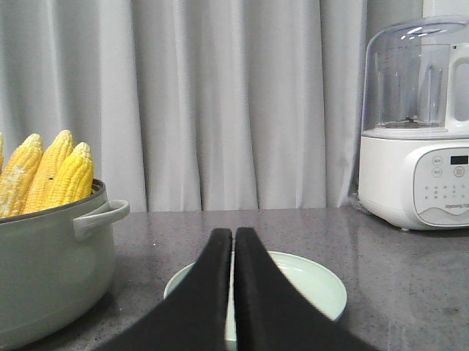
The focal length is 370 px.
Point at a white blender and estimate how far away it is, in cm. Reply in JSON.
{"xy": [414, 146], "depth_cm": 61.3}
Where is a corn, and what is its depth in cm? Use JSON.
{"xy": [20, 170], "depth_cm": 47.6}
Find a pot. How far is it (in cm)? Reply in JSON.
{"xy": [57, 248], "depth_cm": 34.8}
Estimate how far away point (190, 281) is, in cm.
8.4
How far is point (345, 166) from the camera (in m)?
0.81
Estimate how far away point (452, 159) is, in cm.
59.7
